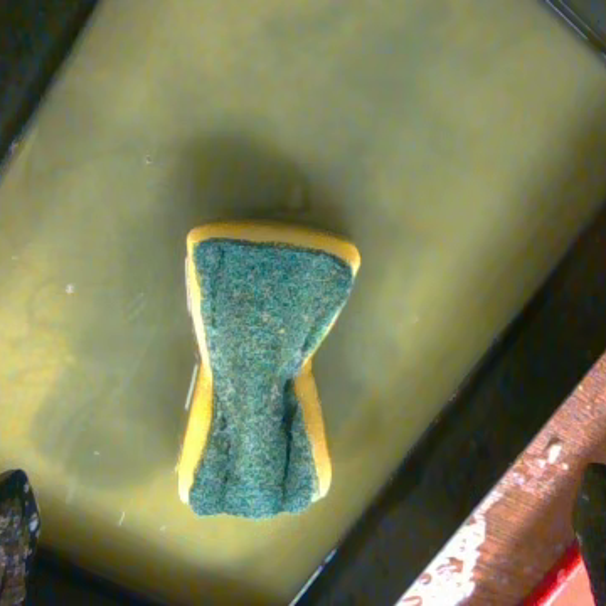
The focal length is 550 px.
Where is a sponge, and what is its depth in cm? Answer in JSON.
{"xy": [268, 271], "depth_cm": 16.2}
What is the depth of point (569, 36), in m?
0.18
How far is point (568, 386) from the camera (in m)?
0.17
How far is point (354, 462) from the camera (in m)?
0.21
